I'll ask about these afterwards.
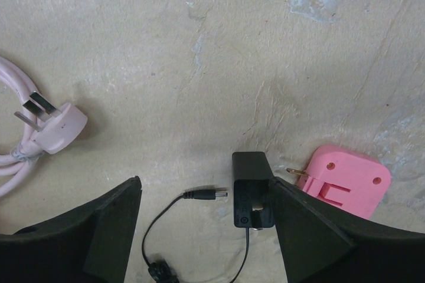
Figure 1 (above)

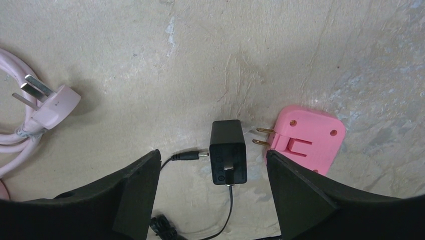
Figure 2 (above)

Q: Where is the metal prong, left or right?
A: left
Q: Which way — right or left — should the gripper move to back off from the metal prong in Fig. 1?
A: right
